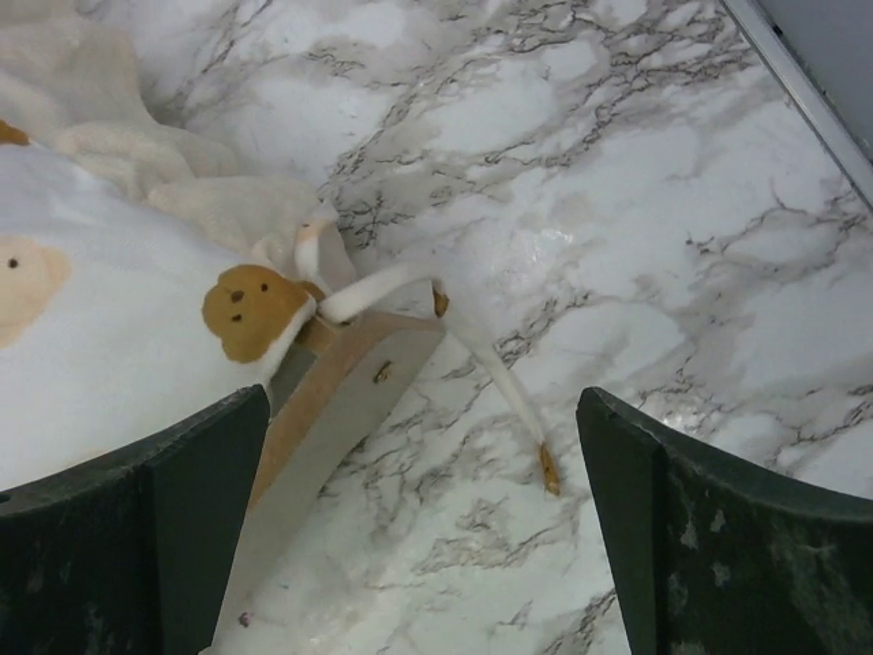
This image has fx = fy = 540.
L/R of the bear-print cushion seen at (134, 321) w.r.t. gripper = left
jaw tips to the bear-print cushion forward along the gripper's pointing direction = 4.3 centimeters
